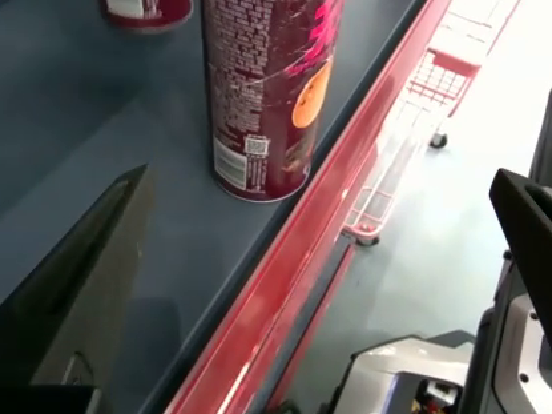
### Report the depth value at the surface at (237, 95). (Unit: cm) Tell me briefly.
The z-distance from the camera to the surface at (237, 95) is 21.0 cm.

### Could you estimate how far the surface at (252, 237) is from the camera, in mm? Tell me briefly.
The surface at (252, 237) appears at a camera distance of 262 mm.

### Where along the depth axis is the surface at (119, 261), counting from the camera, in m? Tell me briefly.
The distance from the camera to the surface at (119, 261) is 0.098 m.

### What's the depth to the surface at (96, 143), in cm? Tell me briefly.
The depth of the surface at (96, 143) is 29.3 cm.

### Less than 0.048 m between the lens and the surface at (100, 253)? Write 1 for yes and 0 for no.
0

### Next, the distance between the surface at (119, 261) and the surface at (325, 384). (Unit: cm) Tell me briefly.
The Euclidean distance from the surface at (119, 261) to the surface at (325, 384) measures 111.7 cm.

